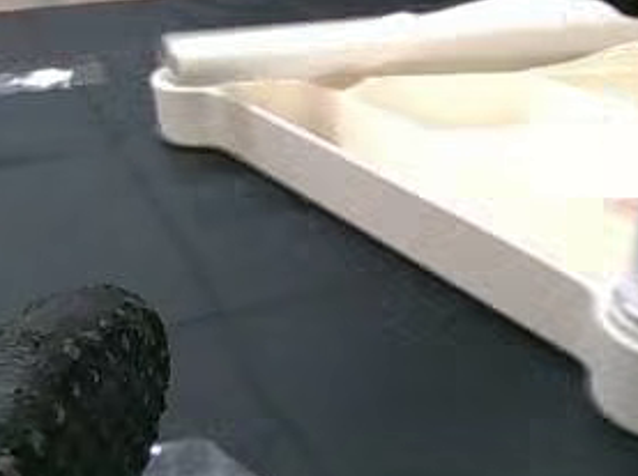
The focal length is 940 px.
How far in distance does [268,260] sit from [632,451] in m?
0.179

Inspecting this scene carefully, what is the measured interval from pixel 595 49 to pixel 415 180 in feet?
0.595

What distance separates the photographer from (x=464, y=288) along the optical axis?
0.376 m

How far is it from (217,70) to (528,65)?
18.0 cm

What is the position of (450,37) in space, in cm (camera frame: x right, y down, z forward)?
(7.4, -11.2, 51.7)

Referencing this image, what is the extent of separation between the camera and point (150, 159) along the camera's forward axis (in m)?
0.510

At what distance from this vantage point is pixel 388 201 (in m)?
0.407

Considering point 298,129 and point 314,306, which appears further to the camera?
point 298,129

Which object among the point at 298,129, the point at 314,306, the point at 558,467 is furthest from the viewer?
the point at 298,129

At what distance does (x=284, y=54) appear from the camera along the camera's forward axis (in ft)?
1.635

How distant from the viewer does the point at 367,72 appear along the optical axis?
0.507m

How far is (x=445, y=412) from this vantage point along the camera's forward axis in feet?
1.034

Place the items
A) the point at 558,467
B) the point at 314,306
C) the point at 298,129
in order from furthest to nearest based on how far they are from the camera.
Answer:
the point at 298,129 → the point at 314,306 → the point at 558,467

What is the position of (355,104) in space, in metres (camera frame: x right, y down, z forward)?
(0.020, -0.070, 0.492)

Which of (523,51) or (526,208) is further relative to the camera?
(523,51)

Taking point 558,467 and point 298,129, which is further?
point 298,129

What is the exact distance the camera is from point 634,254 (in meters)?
0.292

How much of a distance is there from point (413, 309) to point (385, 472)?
0.319 feet

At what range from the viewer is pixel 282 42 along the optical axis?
0.502 m

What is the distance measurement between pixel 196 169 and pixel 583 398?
254mm

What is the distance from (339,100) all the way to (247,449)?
0.242m

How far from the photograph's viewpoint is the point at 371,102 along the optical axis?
0.498 metres

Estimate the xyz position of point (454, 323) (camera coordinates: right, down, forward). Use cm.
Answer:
(5.4, 3.3, 36.5)
